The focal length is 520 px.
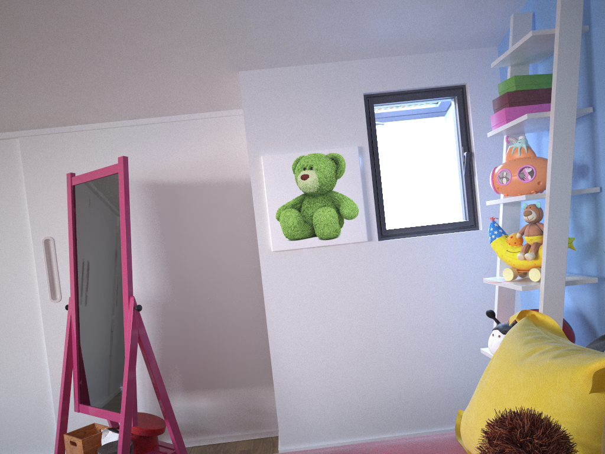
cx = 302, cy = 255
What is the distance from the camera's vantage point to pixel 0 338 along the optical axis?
2780mm

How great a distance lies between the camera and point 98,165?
275 cm

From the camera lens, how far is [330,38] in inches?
87.6

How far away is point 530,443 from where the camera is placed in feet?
2.44

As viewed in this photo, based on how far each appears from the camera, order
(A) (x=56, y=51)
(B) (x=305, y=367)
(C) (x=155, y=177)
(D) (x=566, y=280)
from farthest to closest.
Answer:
(C) (x=155, y=177), (B) (x=305, y=367), (A) (x=56, y=51), (D) (x=566, y=280)

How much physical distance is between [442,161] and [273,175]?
2.67 feet

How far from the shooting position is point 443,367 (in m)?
2.49

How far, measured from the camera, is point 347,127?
2.43 m

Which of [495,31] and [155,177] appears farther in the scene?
[155,177]

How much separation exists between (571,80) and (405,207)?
95 centimetres

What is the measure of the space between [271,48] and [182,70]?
415mm

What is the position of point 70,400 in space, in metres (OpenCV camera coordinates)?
(-1.24, 0.77, 2.79)

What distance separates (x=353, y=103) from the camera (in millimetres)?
2424

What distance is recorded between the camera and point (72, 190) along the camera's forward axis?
2.51 meters

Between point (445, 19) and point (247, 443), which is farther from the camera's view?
point (247, 443)

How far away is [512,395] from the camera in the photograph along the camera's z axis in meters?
1.07

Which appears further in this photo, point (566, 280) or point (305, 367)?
point (305, 367)

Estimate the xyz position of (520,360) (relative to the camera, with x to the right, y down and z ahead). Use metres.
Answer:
(0.48, 0.23, 1.14)

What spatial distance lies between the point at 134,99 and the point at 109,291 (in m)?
0.94

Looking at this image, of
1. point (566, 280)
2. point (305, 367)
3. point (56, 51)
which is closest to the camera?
point (566, 280)

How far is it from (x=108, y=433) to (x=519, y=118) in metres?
2.15

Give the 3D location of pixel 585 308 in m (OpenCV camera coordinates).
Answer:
(1.06, 0.20, 1.95)

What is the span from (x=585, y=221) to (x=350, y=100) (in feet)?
3.71
